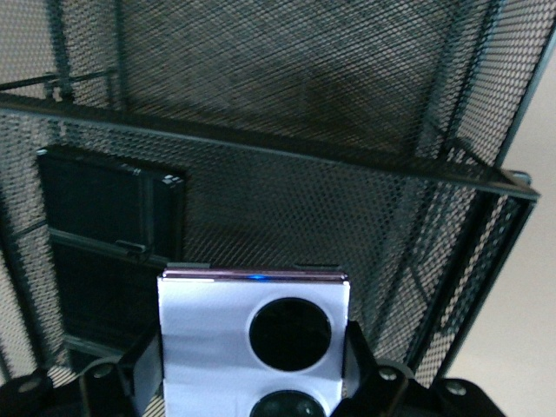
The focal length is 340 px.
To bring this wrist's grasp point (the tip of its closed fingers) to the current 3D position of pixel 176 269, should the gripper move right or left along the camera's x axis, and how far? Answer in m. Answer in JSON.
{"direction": "left", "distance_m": 0.029}

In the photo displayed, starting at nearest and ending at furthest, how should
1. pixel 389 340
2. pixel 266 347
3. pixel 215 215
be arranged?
pixel 266 347
pixel 389 340
pixel 215 215

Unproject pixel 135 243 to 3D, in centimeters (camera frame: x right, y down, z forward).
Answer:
(-7.2, 1.7, 16.7)

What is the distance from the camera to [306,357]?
131 millimetres

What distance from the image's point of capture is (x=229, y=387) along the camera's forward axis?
0.14 metres

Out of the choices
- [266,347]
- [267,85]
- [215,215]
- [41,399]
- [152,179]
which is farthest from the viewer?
[215,215]

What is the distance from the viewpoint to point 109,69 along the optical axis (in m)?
0.25

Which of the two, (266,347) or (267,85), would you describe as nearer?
(266,347)

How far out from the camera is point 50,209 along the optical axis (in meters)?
0.17

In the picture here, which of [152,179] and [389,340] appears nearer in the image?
[152,179]

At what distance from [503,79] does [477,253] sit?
7.8 centimetres

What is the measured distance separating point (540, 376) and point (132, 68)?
1.627 ft

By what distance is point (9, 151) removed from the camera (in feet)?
0.53

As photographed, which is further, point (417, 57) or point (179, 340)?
point (417, 57)

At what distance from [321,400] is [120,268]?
0.384 ft

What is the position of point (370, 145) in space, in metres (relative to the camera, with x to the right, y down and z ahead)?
(0.072, -0.051, 0.267)

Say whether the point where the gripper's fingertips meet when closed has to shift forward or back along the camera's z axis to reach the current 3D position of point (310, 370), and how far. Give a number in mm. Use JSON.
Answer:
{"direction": "back", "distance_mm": 31}

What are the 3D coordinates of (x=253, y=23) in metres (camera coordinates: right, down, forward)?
(-0.019, -0.134, 0.239)

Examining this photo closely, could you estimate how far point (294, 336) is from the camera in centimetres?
13.1

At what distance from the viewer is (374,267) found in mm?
312

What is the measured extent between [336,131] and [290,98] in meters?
0.04

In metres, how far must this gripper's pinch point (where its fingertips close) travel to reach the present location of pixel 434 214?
0.12

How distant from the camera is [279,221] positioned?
306mm

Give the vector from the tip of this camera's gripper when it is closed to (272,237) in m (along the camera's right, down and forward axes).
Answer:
(0.003, -0.034, 0.150)

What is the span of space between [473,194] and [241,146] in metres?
0.11

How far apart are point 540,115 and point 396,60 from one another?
11.6 centimetres

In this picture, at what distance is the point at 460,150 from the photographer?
0.598 feet
